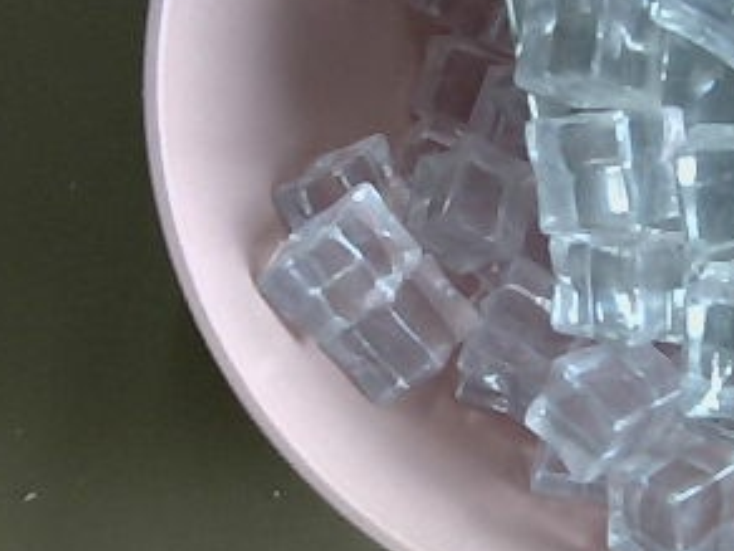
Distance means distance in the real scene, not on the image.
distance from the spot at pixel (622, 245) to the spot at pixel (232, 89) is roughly 8.6 centimeters
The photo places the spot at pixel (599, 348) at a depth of 23.0 centimeters.
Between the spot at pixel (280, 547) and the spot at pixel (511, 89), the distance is 14.3 centimeters.
